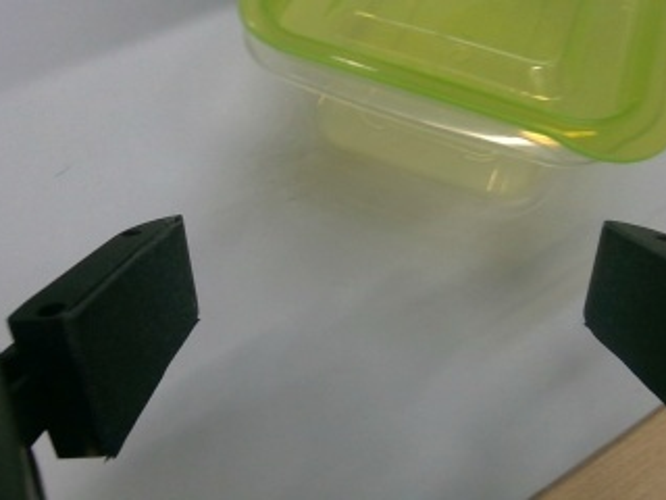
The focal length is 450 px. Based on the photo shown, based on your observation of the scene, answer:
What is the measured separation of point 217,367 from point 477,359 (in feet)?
0.238

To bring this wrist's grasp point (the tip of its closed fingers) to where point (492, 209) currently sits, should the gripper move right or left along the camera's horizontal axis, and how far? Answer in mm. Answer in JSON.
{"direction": "right", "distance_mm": 36}

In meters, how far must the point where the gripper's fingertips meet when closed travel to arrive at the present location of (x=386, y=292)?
0.026

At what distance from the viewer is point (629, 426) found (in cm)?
11.6

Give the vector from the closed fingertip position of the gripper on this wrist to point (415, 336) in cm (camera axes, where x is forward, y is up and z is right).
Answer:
(1.8, -2.3, 0.7)

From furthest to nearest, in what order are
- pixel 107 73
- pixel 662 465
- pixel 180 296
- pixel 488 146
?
pixel 107 73, pixel 488 146, pixel 662 465, pixel 180 296

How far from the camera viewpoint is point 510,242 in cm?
14.0

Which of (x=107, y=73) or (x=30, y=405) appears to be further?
(x=107, y=73)

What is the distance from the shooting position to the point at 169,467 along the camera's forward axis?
11.7 centimetres

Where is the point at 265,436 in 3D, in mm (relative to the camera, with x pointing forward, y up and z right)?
(119, -49, -17)

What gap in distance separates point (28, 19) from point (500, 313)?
8.49 inches

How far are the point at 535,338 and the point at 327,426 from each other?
2.51 inches

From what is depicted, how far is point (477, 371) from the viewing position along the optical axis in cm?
12.4

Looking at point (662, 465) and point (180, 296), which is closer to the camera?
point (180, 296)

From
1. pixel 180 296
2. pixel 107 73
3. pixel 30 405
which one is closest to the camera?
pixel 30 405

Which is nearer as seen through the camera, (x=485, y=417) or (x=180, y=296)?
(x=180, y=296)

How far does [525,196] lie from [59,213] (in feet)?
0.501

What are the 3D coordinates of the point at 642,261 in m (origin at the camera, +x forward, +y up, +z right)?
(0.078, -0.002, 0.056)

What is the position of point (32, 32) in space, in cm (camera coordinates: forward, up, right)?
(18.8, 8.7, -12.0)

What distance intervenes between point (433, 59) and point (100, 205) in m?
0.131

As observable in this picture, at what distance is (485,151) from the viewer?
0.509ft

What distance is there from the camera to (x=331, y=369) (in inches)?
4.94

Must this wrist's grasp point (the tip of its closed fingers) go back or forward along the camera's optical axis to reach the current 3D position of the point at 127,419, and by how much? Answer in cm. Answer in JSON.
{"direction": "back", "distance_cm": 3.6}

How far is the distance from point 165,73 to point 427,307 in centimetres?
13.2

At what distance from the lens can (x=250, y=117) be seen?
0.165 m

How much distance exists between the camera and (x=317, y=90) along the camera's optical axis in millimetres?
169

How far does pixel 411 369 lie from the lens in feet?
0.408
